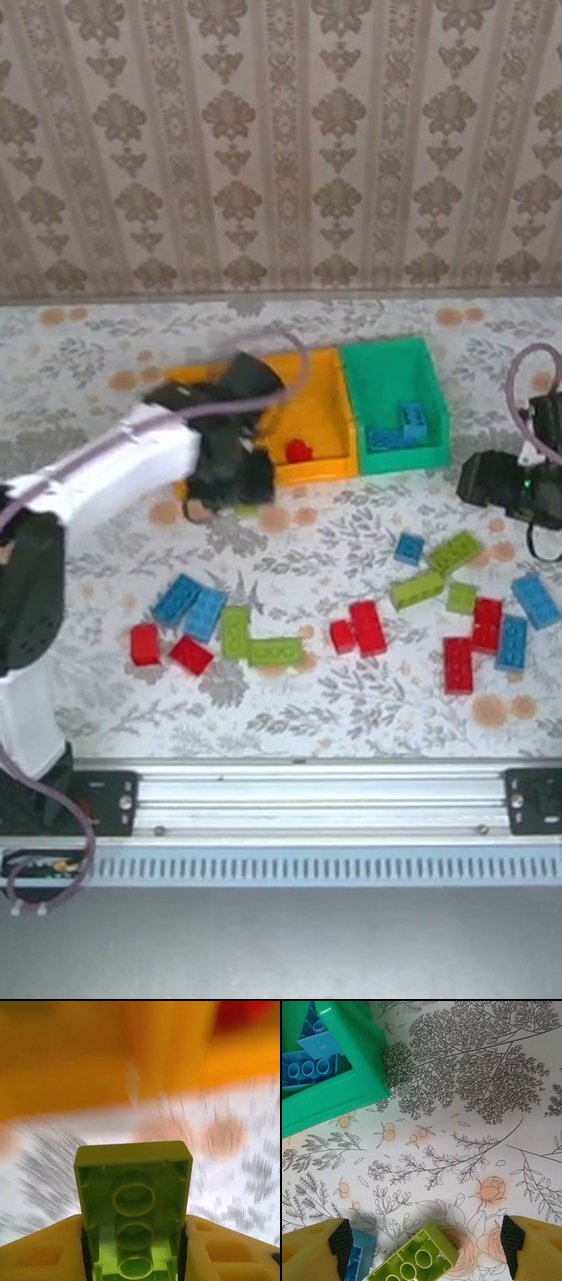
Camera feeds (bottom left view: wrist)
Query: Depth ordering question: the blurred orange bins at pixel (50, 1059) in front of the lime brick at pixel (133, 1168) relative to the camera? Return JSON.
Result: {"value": false}
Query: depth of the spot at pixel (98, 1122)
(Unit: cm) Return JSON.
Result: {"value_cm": 15.4}
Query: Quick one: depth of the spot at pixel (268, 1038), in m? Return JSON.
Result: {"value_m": 0.117}
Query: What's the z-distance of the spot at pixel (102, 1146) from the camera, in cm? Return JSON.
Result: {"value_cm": 7.5}
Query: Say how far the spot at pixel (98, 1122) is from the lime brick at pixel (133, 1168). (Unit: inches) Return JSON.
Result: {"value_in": 3.5}
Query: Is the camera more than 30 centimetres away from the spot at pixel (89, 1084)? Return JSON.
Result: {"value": false}
